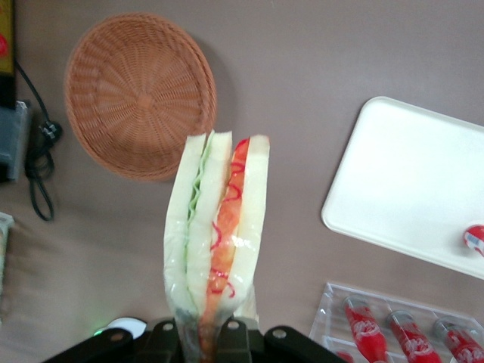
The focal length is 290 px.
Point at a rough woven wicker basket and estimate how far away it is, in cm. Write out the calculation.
Pixel: (140, 85)
Edge pixels: (88, 153), (187, 34)
Apparent span = sqrt((187 - 88)^2 + (153 - 34)^2) = 155 px
Physical span: about 28.9 cm
Distance = focal length * physical span / apparent span = 290 * 28.9 / 155 = 54.1 cm
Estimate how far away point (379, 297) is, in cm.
60.8
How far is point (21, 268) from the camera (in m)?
0.708
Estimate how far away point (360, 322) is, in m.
0.550
